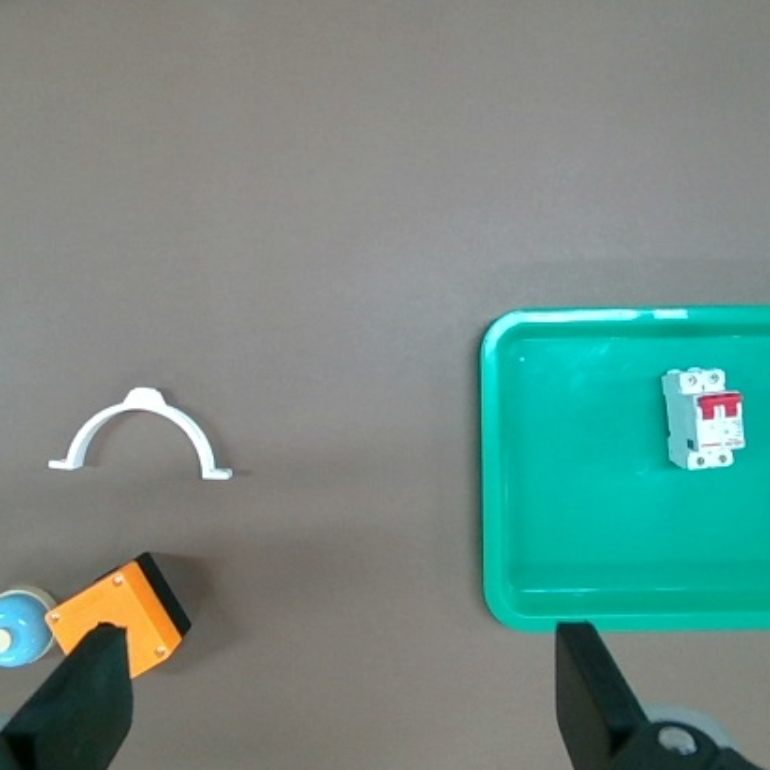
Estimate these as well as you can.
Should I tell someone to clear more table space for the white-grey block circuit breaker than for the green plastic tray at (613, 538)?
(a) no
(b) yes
(a)
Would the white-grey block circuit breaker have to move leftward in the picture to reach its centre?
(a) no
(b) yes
(b)
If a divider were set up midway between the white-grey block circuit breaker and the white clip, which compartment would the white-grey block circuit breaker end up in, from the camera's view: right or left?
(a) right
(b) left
(a)
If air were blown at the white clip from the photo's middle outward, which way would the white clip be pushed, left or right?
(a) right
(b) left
(b)
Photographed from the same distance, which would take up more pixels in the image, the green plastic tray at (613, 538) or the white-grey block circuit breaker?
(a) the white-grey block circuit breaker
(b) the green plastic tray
(b)
